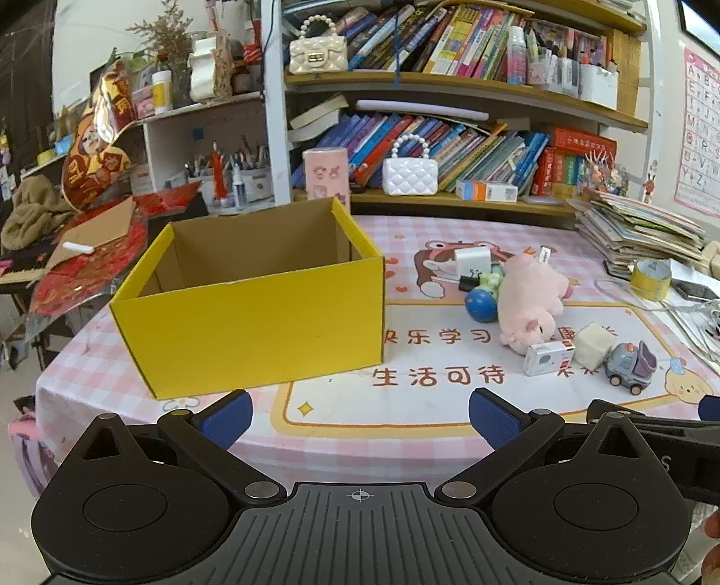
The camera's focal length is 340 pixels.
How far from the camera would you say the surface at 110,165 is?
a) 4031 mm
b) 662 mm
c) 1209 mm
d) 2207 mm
b)
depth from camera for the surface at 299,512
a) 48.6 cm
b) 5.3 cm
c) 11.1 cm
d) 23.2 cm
b)
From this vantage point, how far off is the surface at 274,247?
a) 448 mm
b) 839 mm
a)
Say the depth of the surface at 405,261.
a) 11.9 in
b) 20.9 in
b)
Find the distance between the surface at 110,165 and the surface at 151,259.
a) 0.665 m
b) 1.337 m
a)
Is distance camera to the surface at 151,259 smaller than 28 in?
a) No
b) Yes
b)
